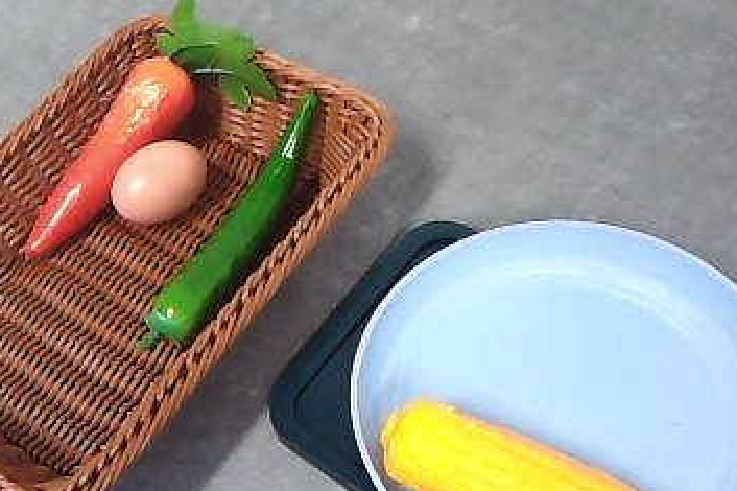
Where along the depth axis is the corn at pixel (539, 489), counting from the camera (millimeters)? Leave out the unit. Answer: 400
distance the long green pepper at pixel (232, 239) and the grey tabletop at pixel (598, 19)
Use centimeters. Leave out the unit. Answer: 29.2
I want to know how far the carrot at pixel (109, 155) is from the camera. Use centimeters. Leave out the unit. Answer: 54.4
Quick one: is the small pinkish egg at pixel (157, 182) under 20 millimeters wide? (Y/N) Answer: N
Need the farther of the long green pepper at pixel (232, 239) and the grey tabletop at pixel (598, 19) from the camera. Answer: grey tabletop
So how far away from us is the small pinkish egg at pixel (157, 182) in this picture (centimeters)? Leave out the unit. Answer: 52.6
